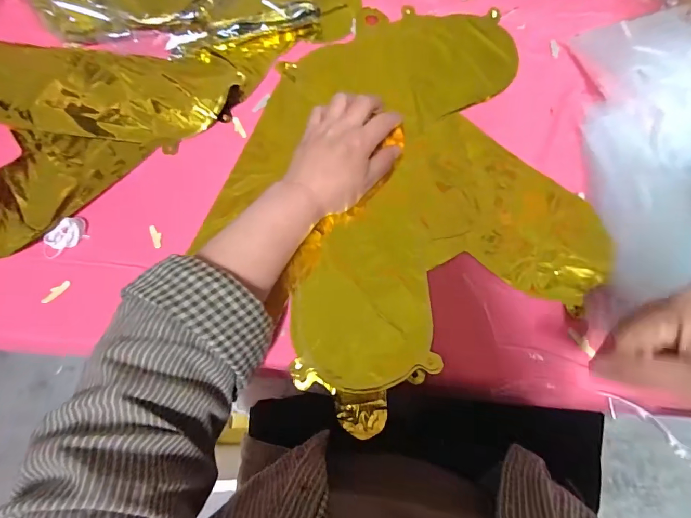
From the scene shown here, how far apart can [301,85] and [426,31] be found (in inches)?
6.02

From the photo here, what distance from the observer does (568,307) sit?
1.070 feet

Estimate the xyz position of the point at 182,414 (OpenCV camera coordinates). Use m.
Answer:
(-0.106, 0.101, 0.242)

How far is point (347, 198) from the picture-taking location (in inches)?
14.20

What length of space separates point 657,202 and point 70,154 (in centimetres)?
57.0

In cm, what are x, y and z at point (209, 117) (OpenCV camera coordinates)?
(-14.5, -14.9, 41.4)

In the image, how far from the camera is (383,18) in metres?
0.448

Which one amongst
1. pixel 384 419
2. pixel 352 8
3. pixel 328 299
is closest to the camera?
pixel 384 419

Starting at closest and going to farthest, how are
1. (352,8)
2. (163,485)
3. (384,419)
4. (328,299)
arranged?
1. (163,485)
2. (384,419)
3. (328,299)
4. (352,8)

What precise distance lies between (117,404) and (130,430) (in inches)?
0.66

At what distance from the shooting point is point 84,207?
1.239ft

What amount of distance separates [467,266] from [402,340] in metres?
0.092

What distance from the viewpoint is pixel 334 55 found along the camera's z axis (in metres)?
0.441

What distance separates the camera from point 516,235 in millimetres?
356

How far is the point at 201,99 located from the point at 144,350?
0.283m

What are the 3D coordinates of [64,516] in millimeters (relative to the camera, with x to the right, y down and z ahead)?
(-136, 125, 178)

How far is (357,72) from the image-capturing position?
0.432m

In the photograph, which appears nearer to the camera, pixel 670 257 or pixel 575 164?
pixel 670 257

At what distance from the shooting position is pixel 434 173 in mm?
392

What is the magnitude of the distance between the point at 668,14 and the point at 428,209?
27.1 centimetres

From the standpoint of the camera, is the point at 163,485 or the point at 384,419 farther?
the point at 384,419

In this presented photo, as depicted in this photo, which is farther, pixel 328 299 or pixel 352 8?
pixel 352 8

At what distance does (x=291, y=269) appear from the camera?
0.356m
